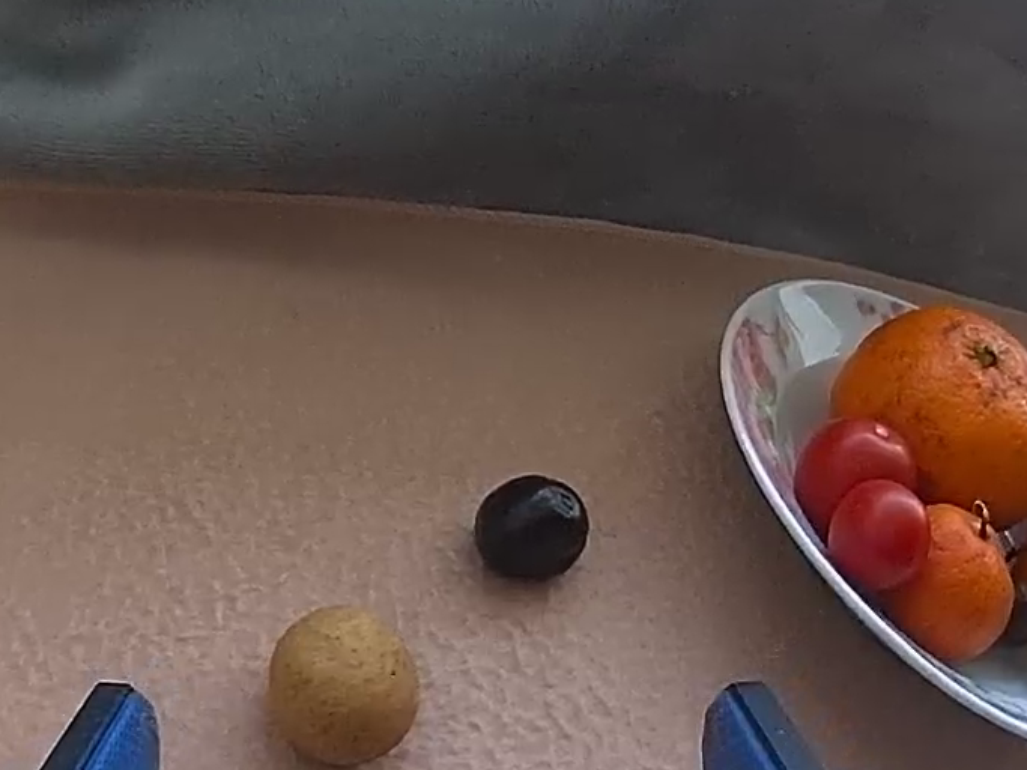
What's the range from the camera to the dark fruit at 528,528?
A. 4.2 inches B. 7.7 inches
B

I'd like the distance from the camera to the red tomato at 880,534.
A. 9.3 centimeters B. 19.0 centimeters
B

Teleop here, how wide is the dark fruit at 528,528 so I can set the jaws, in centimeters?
2.4 centimeters.

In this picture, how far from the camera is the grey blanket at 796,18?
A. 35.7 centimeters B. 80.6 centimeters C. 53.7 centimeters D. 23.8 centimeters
D

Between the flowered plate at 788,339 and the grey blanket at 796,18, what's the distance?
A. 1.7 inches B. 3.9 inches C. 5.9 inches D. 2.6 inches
B

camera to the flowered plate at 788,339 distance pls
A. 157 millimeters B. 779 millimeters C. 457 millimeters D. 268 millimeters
D

